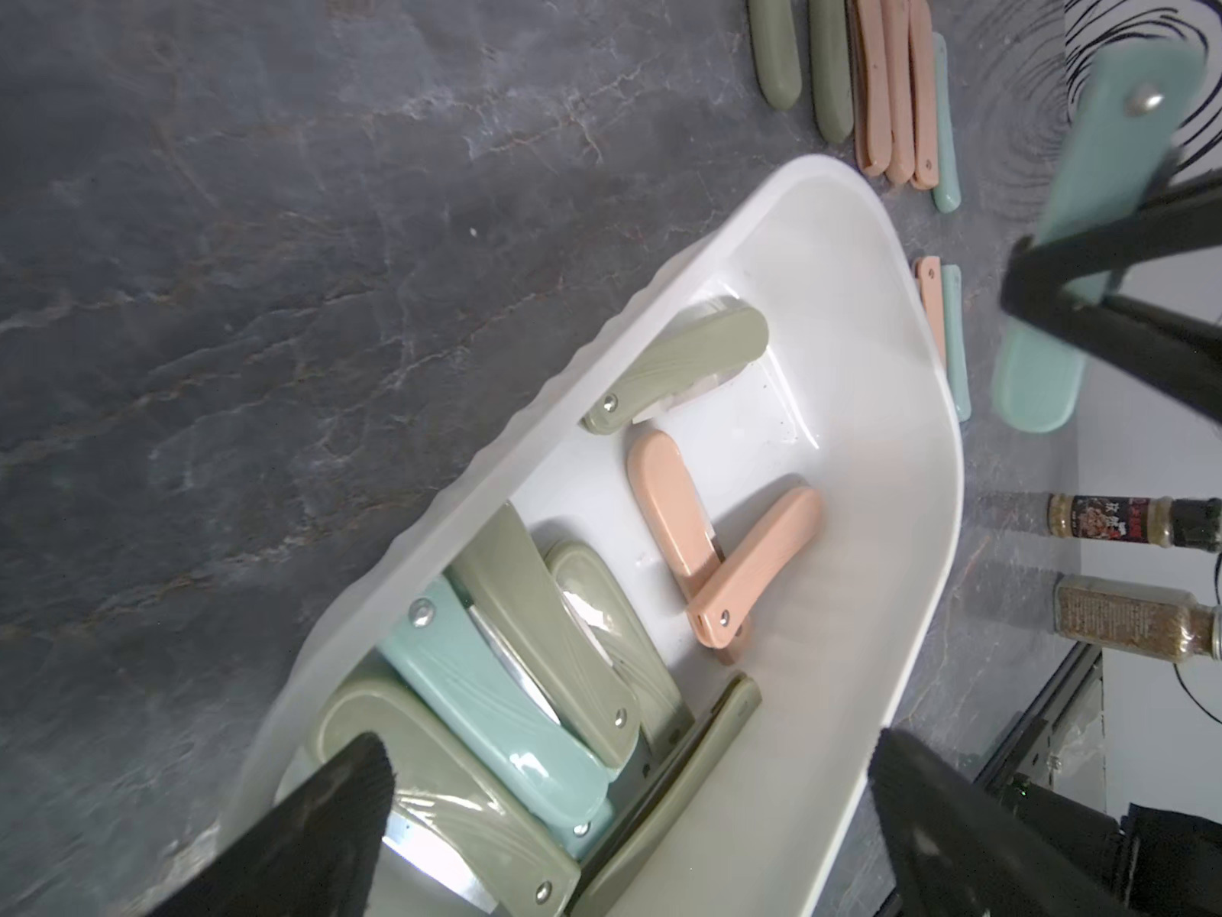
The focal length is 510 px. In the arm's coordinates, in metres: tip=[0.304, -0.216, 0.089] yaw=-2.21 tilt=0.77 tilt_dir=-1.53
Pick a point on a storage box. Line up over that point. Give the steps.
Storage box: pixel (876, 445)
Spot straight below the gripper: (496, 654)
Gap right in the image: about 0.176 m
Gap up in the image: about 0.056 m
Image right, in the arm's axes = (cos(yaw), sin(yaw)) = (cos(-2.21), sin(-2.21)) = (-0.597, -0.803)
Image up, in the arm's axes = (-sin(yaw), cos(yaw)) = (0.803, -0.597)
Move = gap right * image right + gap up * image up = 0.176 * (-0.597, -0.803) + 0.056 * (0.803, -0.597) = (-0.060, -0.175) m
Goal = tip + move = (0.304, -0.216) + (-0.060, -0.175) = (0.244, -0.391) m
Length of the move = sqrt((-0.060)^2 + (-0.175)^2) = 0.185 m
Already lined up (within 0.02 m)? 0.185 >= 0.02, so no
